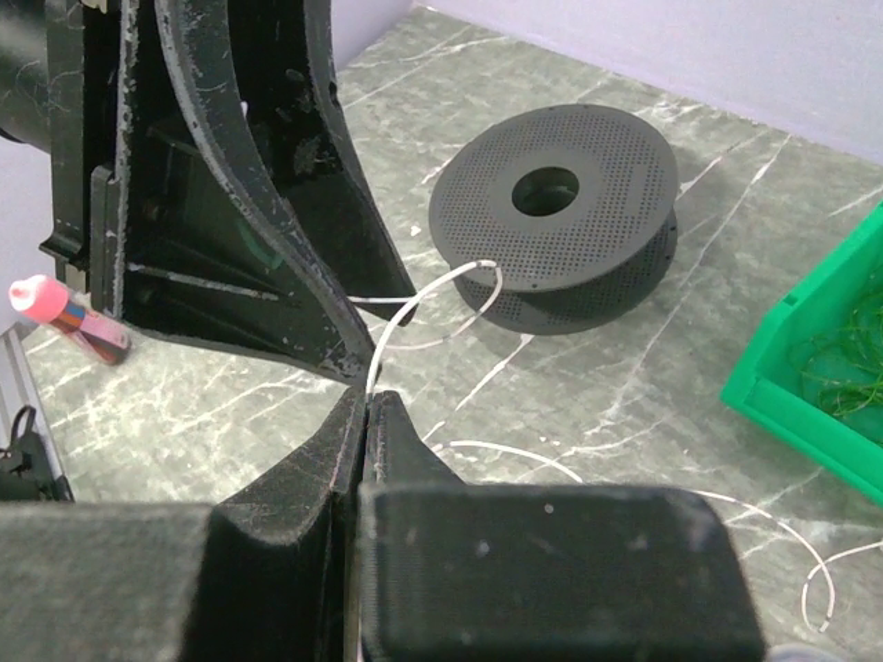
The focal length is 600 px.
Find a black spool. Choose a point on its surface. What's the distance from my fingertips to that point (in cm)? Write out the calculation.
Where the fingertips would meet: pixel (374, 403), depth ≈ 14.9 cm
Black spool: pixel (559, 186), depth ≈ 50.8 cm
Forward = object depth - fingertip depth = 50.8 - 14.9 = 35.9 cm
Right of the fingertips ≈ 14.4 cm
Down from the fingertips ≈ -13.9 cm
Straight-line distance = √(forward² + right² + down²) = √(35.9² + 14.4² + (-13.9)²) = 41.1 cm
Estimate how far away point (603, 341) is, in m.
0.47
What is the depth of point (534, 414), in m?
0.46
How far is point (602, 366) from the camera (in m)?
0.46
